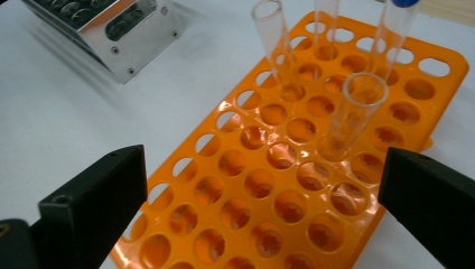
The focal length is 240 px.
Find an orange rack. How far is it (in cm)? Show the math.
Location: (261, 206)
Endpoints: (211, 112), (380, 217)
Size in the image = √((380 − 211)² + (217 − 112)²) = 199 px
Physical size ≈ 12.1 cm
Distance = focal length × physical size ÷ size in the image = 240 × 12.1 ÷ 199 = 14.6 cm
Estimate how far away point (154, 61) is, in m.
0.290
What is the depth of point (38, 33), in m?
0.370
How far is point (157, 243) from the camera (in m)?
0.141
